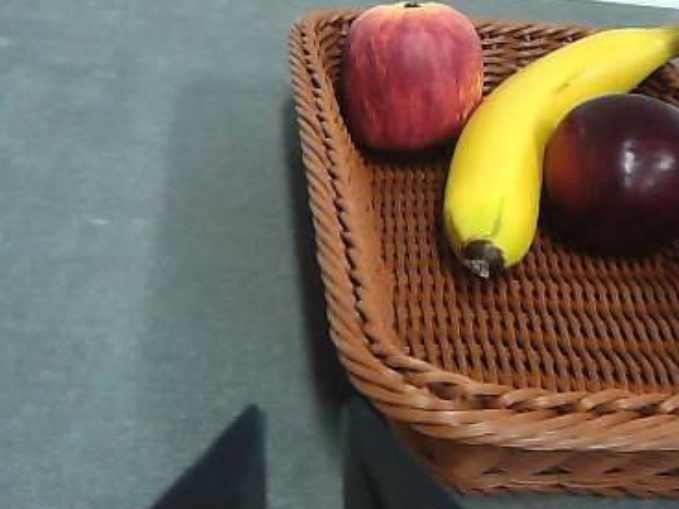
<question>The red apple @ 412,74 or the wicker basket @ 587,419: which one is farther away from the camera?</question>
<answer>The red apple, I'd say.</answer>
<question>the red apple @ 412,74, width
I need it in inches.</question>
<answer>About 2.6 in.</answer>
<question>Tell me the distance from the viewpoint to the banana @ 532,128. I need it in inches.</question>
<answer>Estimated at 14.5 in.</answer>
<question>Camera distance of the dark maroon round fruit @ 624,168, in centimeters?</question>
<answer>The dark maroon round fruit @ 624,168 sits about 33.4 cm away.</answer>
